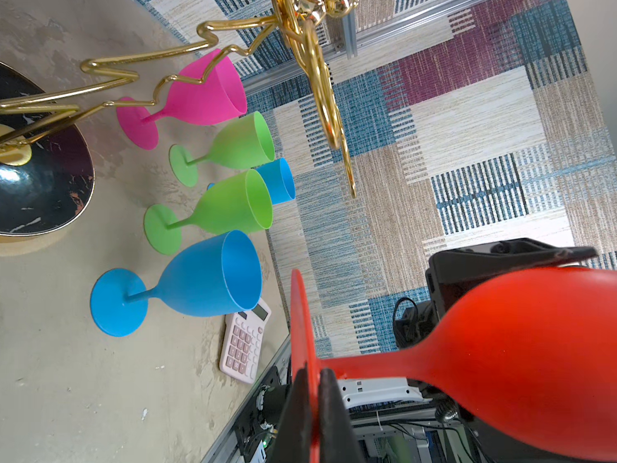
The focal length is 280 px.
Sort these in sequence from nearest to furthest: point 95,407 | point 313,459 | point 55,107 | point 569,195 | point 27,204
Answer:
point 313,459 < point 55,107 < point 27,204 < point 95,407 < point 569,195

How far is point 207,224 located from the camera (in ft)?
1.304

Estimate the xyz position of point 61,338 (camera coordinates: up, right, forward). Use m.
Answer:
(-0.097, -0.238, 0.278)

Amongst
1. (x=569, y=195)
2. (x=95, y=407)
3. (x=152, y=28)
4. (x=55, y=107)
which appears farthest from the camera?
(x=569, y=195)

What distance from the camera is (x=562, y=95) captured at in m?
0.693

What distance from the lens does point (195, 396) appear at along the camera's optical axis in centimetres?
42.6

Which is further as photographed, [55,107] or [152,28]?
[152,28]

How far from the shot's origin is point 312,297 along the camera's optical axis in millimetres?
883

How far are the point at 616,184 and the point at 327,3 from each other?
90.9 cm

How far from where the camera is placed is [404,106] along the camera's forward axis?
791mm

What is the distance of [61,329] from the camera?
0.280 meters

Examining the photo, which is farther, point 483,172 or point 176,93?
point 483,172

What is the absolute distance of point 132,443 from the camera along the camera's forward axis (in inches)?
12.59

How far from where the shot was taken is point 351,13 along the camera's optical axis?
0.644 meters

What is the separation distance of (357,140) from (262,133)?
396 millimetres

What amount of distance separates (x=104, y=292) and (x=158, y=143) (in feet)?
0.822

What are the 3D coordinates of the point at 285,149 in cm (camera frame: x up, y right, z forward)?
(24.5, -7.4, 88.7)

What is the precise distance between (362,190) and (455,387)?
756 millimetres

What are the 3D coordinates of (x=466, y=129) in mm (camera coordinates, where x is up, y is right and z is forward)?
(267, 439, 753)

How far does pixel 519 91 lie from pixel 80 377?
3.362ft

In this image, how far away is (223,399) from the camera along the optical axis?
1.578 ft

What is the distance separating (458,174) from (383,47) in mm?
411
